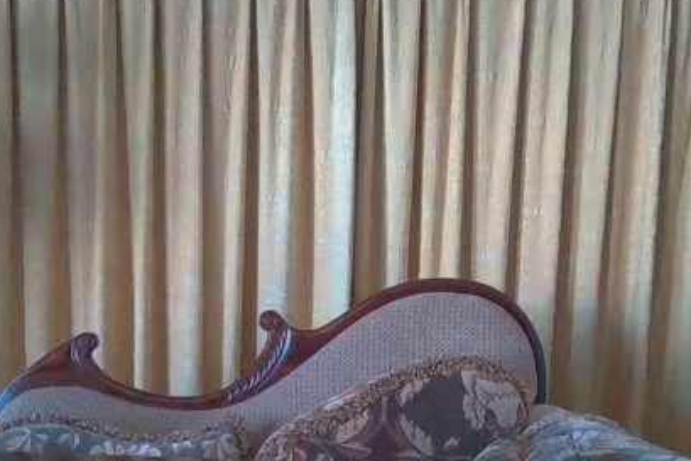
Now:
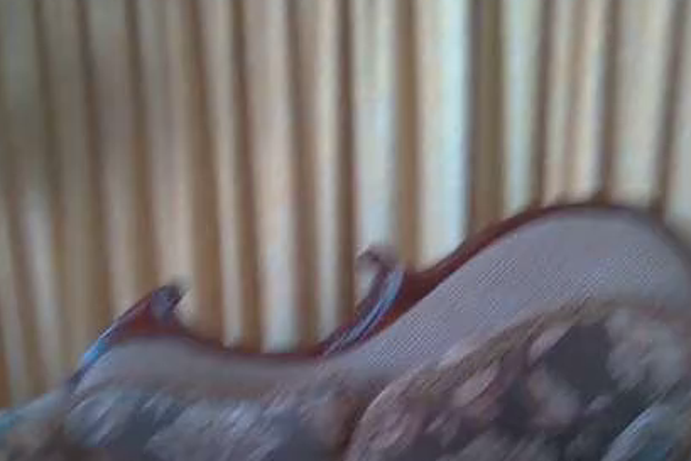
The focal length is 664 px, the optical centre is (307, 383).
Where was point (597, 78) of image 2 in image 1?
[458, 185]
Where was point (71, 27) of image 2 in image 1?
[4, 103]
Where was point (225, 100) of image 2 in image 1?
[144, 178]
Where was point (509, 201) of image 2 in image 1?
[385, 281]
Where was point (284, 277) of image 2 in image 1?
[190, 337]
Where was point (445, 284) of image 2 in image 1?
[331, 343]
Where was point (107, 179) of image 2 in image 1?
[27, 240]
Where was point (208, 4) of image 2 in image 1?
[133, 96]
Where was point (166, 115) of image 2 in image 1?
[88, 187]
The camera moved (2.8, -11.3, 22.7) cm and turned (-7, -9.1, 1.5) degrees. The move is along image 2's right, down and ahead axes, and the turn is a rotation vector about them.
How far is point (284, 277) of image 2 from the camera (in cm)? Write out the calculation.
Match in image 1: (190, 337)
Lens distortion: small
Without the rotation = (190, 337) rotated by (7, 9.1, -1.5) degrees = (294, 257)
Disparity in y = 257 − 277 = -20 px
Pixels from centre = 257 − 383 = -126 px
Depth = (focal length × move down − pixels from centre × move ahead) ÷ disparity = (664 × (-11.3) − (-126) × 22.7) ÷ (-20) = (-7503.2 − (-2860.2)) ÷ (-20) = -4643 ÷ (-20) = 232.2 cm
